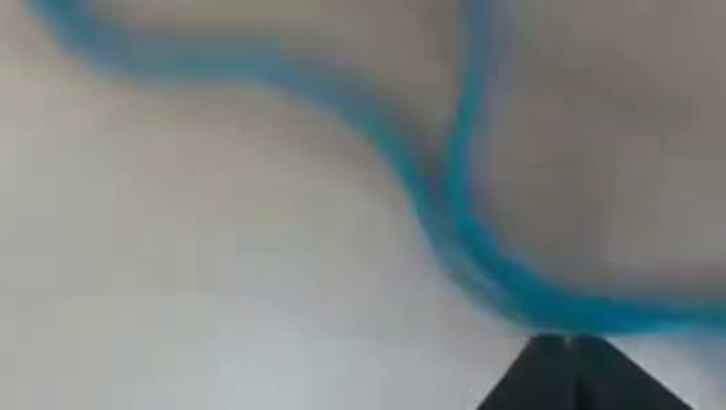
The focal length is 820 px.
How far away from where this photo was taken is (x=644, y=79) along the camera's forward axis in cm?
8.9

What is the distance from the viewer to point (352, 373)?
120mm

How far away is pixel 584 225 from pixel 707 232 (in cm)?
1.6

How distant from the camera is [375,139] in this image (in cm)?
9.8

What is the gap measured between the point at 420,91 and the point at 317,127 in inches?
0.51

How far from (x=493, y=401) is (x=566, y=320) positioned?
1.43 inches

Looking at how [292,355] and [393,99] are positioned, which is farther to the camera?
[292,355]

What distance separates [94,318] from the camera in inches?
4.70

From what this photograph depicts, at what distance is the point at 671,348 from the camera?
0.110m

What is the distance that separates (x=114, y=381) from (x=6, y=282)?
21mm

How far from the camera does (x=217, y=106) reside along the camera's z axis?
3.88 inches

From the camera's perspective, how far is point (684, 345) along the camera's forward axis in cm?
11.0

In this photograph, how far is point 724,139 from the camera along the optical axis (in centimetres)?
9.2

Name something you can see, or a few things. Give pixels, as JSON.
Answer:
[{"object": "blue band", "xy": [458, 222]}]

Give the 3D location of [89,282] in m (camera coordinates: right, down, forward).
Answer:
(-0.036, 0.010, 0.116)

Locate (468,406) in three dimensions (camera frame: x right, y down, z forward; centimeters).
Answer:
(1.6, 3.0, 12.1)

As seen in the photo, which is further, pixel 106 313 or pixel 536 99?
pixel 106 313
